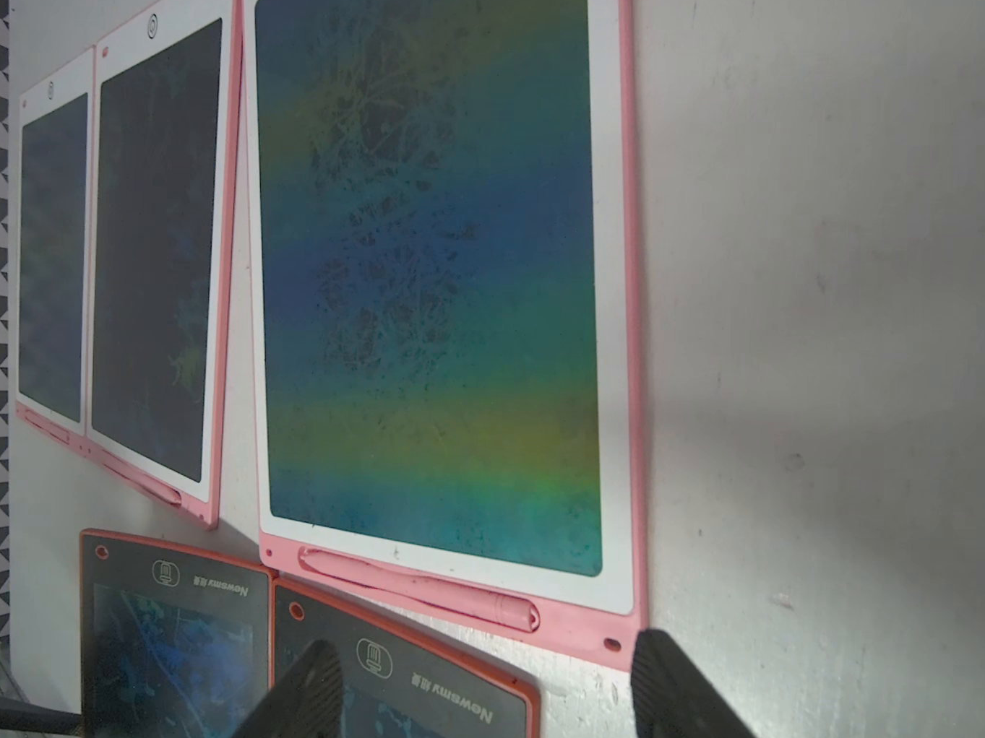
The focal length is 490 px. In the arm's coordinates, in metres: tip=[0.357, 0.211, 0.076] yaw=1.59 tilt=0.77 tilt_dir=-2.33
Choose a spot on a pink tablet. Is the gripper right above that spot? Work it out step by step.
Pink tablet: at (433, 275)
Going straight down, the gripper lands at: (440, 657)
Gap right in the image ≈ -0.047 m
Gap up in the image ≈ 0.091 m
Image right, in the arm's axes = (cos(yaw), sin(yaw)) = (cos(1.59), sin(1.59)) = (-0.019, 1.000)
Image up, in the arm's axes = (-sin(yaw), cos(yaw)) = (-1.000, -0.019)
Move = gap right · image right + gap up · image up = -0.047 · (-0.019, 1.000) + 0.091 · (-1.000, -0.019) = (-0.090, -0.049) m
Target = tip + move = (0.357, 0.211) + (-0.090, -0.049) = (0.267, 0.162) m
Distance to move = √((-0.090)² + (-0.049)²) = 0.102 m
Lined up (within 0.02 m)? 0.102 ≥ 0.02, so no
